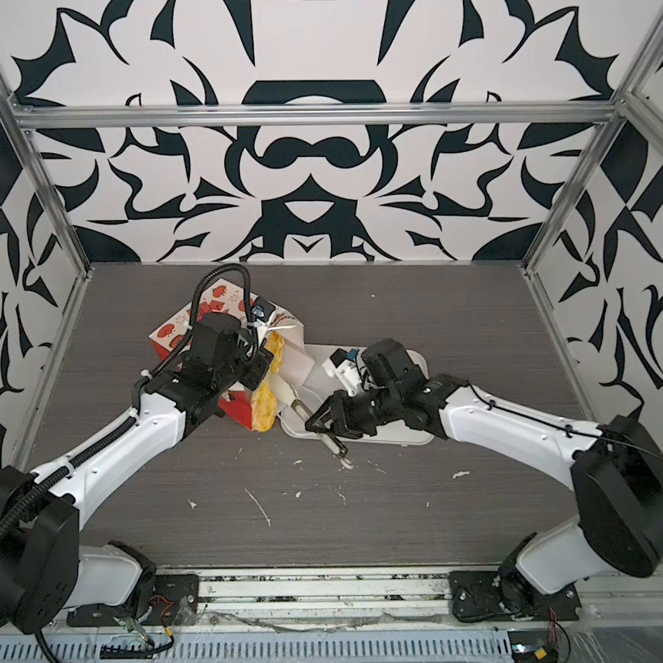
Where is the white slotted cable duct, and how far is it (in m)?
(70, 650), 0.710 m
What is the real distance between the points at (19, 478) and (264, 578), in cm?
48.6
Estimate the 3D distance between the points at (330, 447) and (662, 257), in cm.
68.5
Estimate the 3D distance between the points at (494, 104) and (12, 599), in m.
1.08
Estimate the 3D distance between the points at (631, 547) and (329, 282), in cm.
90.6
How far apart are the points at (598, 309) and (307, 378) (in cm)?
63.5
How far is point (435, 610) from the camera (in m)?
0.75
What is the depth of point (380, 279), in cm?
126.7
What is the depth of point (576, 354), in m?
1.10
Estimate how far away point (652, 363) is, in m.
0.87
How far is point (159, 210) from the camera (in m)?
1.14
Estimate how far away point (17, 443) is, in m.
0.97
